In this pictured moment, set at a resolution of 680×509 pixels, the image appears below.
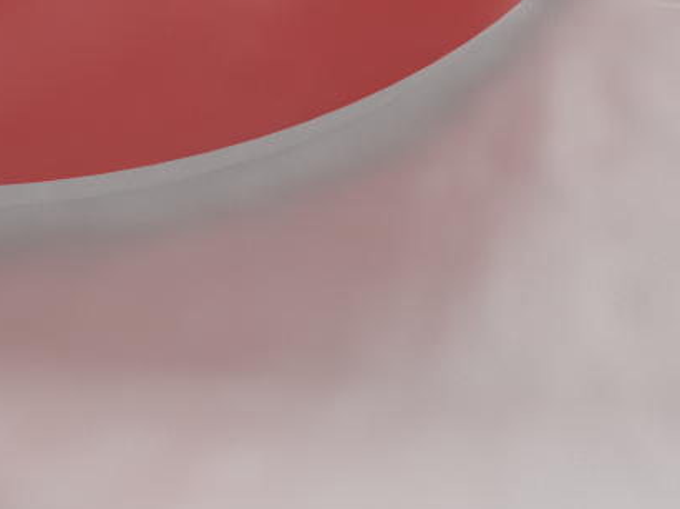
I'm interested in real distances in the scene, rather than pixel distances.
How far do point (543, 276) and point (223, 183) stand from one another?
1.53 feet

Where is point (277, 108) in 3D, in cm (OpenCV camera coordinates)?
(-8, -20, 199)

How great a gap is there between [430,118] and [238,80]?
0.39 metres

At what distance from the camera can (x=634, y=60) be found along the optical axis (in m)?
2.30

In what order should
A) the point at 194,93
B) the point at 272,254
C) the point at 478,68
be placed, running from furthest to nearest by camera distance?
the point at 478,68 → the point at 272,254 → the point at 194,93

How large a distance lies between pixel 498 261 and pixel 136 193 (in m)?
0.51

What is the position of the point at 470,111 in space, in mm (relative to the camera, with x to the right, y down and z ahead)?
(196, -215, 2210)

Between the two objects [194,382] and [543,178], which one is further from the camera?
[543,178]

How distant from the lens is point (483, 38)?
2.30 m

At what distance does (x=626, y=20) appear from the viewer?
7.72 feet

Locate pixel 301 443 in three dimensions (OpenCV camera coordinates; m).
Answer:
(-0.05, 0.23, 1.86)

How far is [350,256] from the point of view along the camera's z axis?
2.03 metres

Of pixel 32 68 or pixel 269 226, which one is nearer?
pixel 32 68

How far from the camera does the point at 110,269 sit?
1988mm

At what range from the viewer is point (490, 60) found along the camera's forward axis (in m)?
2.28

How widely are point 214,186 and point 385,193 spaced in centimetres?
24

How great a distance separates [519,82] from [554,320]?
1.44 ft

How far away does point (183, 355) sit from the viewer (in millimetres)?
1919

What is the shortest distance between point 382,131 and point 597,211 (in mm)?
334

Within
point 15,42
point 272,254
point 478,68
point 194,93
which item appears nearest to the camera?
point 15,42

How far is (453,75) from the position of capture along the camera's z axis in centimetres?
225

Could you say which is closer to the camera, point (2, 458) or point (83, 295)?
point (2, 458)

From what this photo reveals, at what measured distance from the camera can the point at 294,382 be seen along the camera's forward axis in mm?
1908
